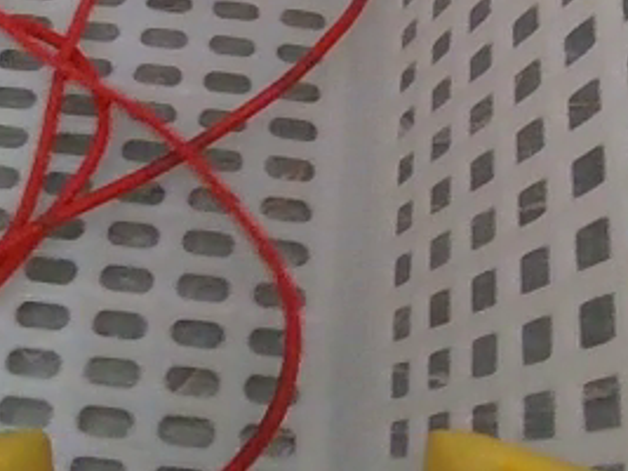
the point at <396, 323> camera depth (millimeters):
178
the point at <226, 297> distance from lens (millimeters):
189
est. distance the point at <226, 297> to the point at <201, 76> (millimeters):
51
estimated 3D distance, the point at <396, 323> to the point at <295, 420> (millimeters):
27
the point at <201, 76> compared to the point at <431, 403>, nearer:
point at <431, 403>
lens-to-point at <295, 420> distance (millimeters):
183
